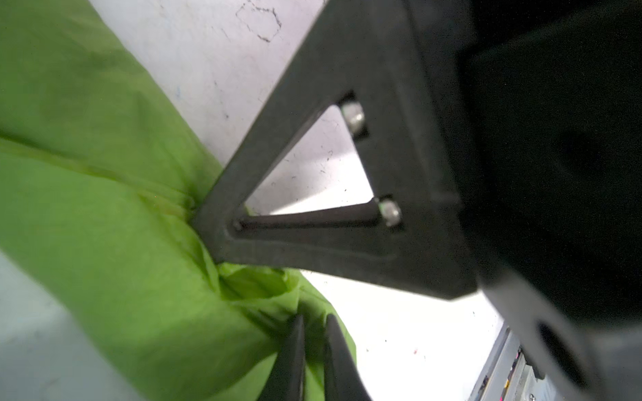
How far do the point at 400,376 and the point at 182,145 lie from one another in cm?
16.2

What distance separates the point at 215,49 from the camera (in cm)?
10.2

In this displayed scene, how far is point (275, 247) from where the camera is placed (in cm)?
6.9

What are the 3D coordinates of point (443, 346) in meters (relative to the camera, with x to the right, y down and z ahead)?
(0.089, 0.100, 0.171)

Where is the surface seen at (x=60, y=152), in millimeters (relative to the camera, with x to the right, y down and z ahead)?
(-69, -12, 59)

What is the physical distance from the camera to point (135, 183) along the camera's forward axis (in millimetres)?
69

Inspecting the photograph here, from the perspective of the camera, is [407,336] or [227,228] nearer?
[227,228]

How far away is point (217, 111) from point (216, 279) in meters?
0.07

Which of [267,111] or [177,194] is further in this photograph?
[177,194]

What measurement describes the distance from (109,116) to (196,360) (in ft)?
0.25

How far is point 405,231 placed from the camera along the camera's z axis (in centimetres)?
5.1

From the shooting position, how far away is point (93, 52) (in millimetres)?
67

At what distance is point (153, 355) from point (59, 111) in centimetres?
7.0

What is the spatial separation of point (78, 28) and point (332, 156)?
107 millimetres

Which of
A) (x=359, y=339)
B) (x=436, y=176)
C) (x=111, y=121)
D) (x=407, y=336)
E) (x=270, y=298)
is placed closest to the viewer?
(x=436, y=176)

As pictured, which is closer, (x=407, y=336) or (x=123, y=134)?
(x=123, y=134)

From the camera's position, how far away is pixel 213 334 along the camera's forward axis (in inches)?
3.05

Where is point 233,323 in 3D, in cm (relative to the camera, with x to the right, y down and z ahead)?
(-3.1, 4.1, 8.1)

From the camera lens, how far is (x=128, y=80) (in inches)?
2.81

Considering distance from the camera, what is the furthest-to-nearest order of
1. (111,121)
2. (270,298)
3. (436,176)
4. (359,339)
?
(359,339) → (270,298) → (111,121) → (436,176)

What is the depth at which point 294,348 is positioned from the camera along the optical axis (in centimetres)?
7.4

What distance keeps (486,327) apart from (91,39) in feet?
1.01

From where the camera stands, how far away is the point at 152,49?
0.09 meters
